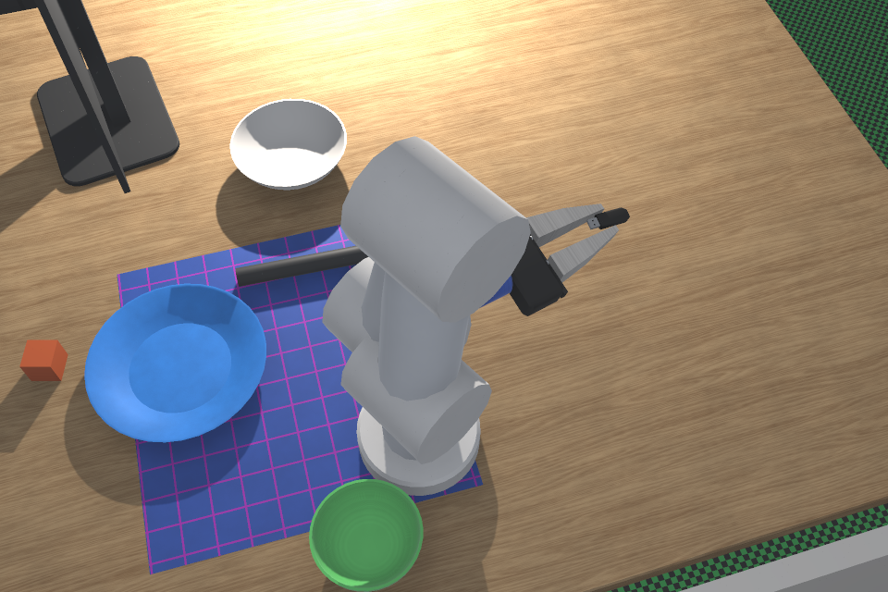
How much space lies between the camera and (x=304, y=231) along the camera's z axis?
126.9cm

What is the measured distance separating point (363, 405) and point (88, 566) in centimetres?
36.2

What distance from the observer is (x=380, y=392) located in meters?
0.949

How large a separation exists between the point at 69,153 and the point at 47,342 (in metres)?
0.334

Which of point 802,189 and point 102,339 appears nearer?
point 102,339

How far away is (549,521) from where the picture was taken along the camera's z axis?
1.051m

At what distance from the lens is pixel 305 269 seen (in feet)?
3.981

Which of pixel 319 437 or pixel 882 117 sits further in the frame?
pixel 882 117

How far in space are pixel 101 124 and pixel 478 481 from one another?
0.595 metres

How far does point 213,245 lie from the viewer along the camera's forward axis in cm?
125.7

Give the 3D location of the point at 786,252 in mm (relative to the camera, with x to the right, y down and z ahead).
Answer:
(461, -58, 1248)

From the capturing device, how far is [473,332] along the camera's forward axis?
1183 millimetres

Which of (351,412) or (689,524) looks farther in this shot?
(351,412)

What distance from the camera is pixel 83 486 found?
107.4cm

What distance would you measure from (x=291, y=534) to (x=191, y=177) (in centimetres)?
55.1

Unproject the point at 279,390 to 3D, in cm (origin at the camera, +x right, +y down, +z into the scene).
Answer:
(-20.2, 11.7, 113.9)

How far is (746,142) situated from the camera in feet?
4.440
